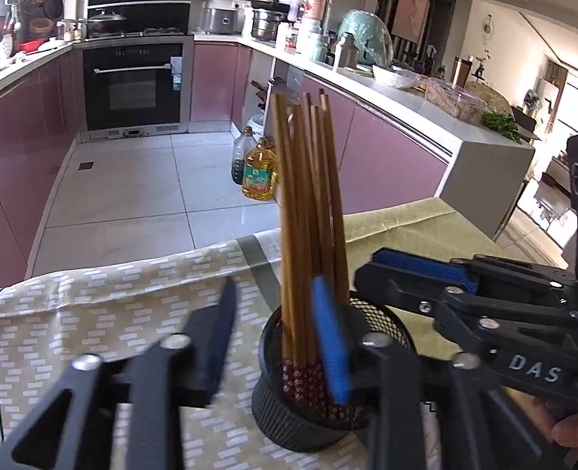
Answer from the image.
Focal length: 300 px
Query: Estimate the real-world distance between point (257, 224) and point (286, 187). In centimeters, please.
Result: 137.9 cm
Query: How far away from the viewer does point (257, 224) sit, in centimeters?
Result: 151.7 cm
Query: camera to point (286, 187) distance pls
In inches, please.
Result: 5.8 in
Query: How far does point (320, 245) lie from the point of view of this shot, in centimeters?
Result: 15.8 cm
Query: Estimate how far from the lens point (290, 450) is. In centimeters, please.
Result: 17.8 cm
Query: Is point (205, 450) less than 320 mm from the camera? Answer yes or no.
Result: Yes
